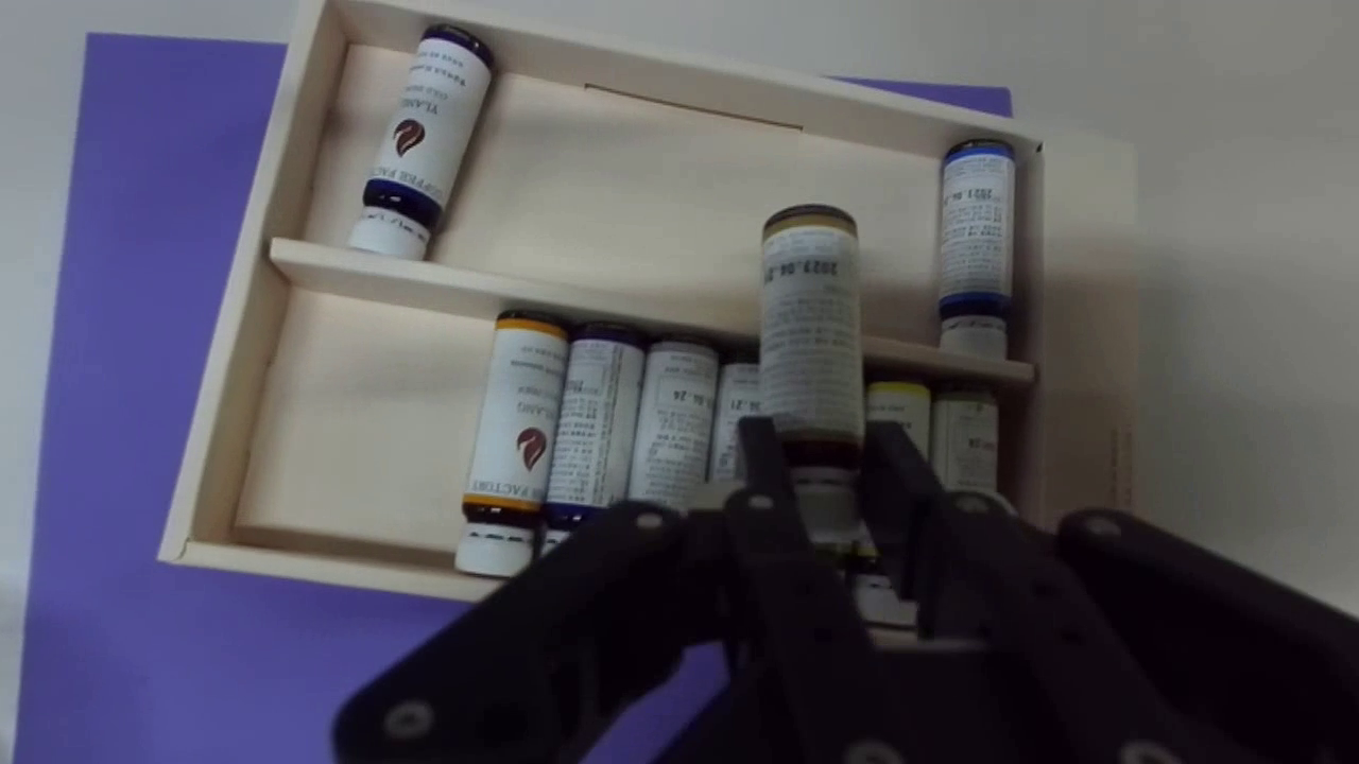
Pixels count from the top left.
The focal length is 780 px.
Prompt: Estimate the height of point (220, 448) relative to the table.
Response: Its height is 23 millimeters.

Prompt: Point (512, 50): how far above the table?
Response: Its height is 17 millimeters.

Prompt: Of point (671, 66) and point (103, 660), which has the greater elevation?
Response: It's point (671, 66).

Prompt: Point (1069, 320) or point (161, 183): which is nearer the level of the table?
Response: Point (161, 183) is lower.

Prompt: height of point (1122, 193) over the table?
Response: It's 31 millimeters up.

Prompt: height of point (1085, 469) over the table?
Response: It's 31 millimeters up.

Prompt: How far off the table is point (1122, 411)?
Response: Its height is 31 millimeters.

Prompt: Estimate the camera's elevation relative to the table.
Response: The camera is at 257 millimeters.

